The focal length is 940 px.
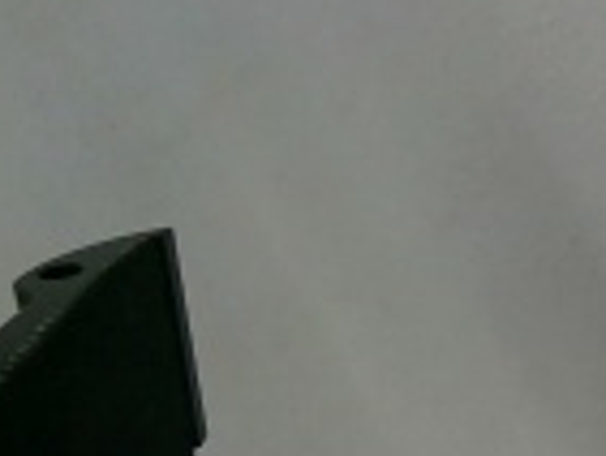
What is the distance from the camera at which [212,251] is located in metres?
0.214

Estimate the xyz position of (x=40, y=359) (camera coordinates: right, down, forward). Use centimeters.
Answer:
(-2.0, 1.1, 8.2)

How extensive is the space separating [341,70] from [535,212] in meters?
0.051

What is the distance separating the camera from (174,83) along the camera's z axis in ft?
0.700

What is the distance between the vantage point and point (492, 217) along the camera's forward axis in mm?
199

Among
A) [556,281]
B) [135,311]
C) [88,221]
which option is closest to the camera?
[135,311]

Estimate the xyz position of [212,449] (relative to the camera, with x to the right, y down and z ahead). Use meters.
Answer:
(-0.019, 0.049, 0.216)

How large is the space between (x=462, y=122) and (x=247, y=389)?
0.075m

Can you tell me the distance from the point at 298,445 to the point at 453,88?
85mm

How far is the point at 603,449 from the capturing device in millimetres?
196

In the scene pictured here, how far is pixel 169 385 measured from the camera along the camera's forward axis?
103 mm

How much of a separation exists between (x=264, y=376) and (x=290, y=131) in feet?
0.176

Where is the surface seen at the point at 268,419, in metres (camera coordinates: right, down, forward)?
(-0.007, 0.042, 0.213)

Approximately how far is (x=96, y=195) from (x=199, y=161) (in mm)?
24

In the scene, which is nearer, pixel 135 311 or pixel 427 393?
pixel 135 311

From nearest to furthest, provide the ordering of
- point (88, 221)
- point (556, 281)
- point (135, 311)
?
1. point (135, 311)
2. point (556, 281)
3. point (88, 221)

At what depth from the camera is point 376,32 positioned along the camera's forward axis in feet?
0.666

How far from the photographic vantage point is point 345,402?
209 millimetres

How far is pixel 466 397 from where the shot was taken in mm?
202

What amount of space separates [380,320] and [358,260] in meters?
0.014

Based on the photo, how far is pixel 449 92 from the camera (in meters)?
0.200

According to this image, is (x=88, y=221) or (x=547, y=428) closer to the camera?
(x=547, y=428)

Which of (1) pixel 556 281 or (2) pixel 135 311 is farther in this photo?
(1) pixel 556 281
